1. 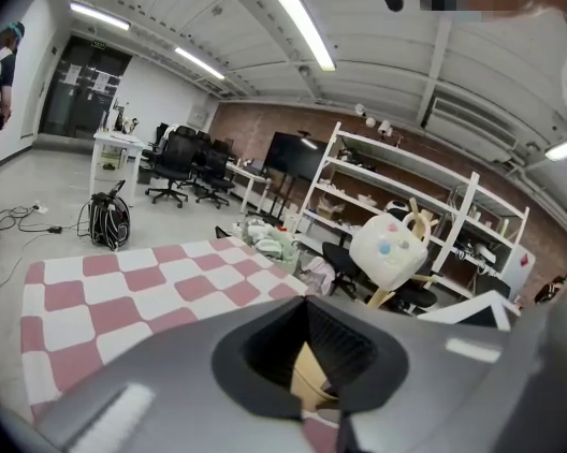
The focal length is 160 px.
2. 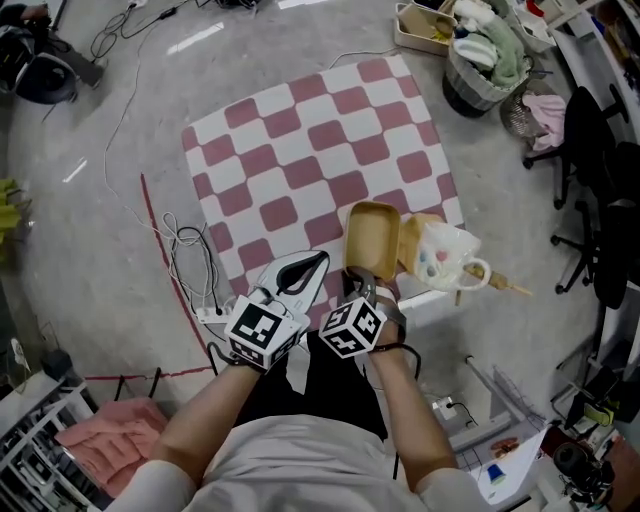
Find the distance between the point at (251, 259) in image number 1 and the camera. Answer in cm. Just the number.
53
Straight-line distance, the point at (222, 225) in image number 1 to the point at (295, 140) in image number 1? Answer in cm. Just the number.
187
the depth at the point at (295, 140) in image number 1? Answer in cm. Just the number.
261
